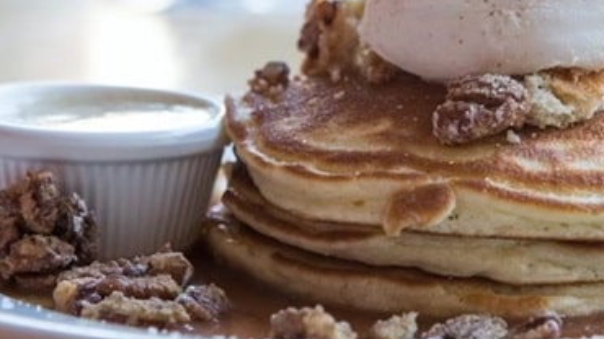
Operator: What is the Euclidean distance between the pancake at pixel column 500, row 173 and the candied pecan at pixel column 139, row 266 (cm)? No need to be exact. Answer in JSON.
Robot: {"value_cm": 9}
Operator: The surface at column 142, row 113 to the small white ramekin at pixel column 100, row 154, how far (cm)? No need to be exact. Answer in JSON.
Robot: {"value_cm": 4}
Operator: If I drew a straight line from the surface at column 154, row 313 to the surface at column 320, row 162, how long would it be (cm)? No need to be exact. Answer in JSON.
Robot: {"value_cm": 6}
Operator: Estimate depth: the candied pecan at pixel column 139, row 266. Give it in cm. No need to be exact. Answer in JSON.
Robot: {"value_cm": 55}
